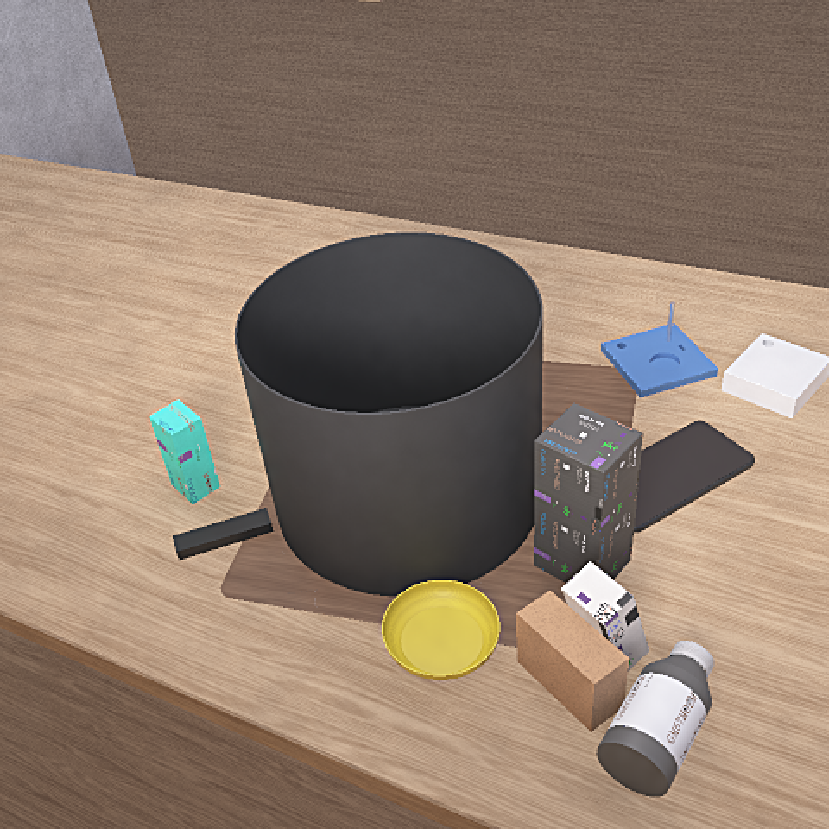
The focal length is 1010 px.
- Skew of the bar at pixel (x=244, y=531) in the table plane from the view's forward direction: 74 deg
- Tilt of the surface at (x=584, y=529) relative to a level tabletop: 90 deg
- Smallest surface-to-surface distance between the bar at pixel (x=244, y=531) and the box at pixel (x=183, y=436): 4 cm
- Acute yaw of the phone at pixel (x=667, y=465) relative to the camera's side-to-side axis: 33 deg
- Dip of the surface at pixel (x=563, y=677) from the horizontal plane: 90 deg
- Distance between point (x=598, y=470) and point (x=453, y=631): 18 cm
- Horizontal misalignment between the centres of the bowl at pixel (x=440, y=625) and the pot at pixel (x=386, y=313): 17 cm
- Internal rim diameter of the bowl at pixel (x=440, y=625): 9 cm
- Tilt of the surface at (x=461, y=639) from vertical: 90 deg
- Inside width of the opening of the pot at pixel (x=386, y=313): 24 cm
